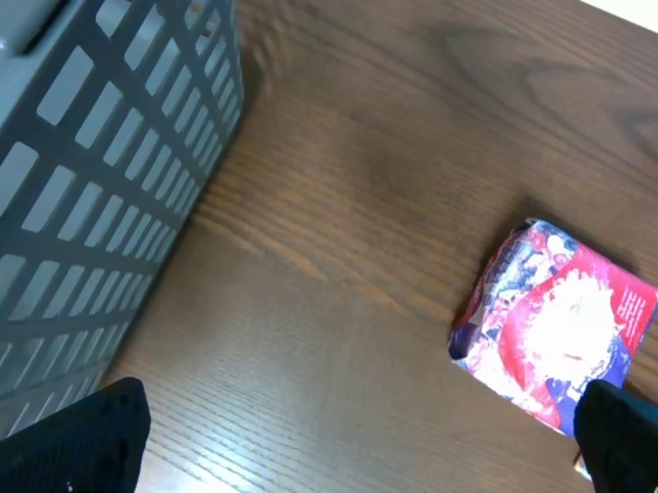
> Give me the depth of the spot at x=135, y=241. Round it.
Approximately 11 in
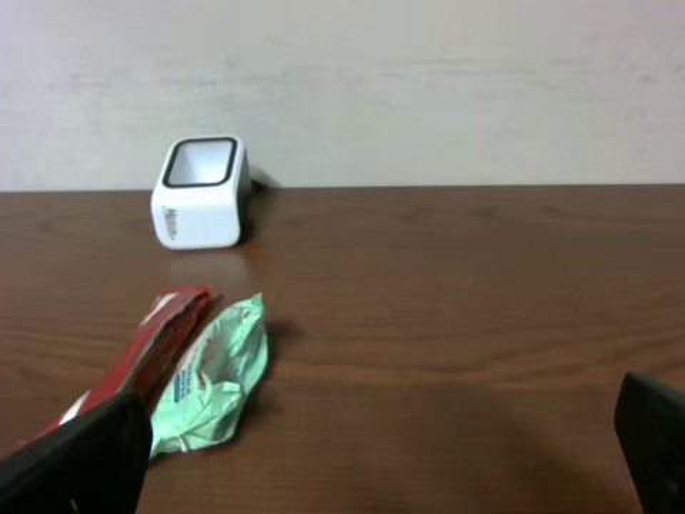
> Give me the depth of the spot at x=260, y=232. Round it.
Approximately 21 in
